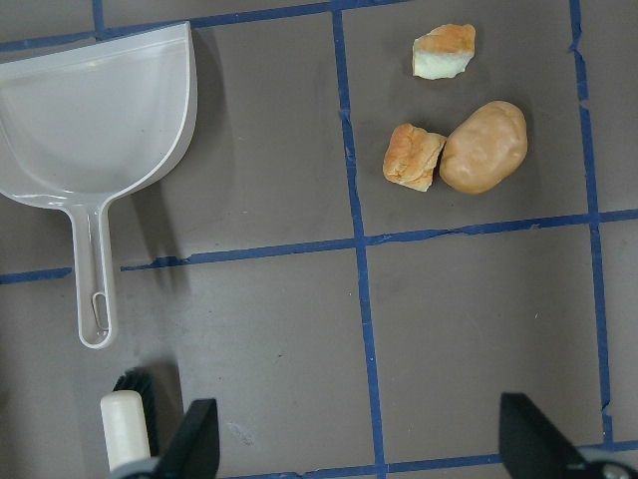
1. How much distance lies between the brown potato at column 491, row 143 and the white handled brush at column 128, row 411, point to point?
16.4 inches
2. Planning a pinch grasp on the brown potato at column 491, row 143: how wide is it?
2.5 inches
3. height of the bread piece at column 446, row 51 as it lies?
1.3 inches
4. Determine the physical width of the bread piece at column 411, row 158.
1.9 inches
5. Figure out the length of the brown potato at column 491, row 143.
3.6 inches
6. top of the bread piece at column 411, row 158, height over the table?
1.4 inches
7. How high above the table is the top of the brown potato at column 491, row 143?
1.8 inches
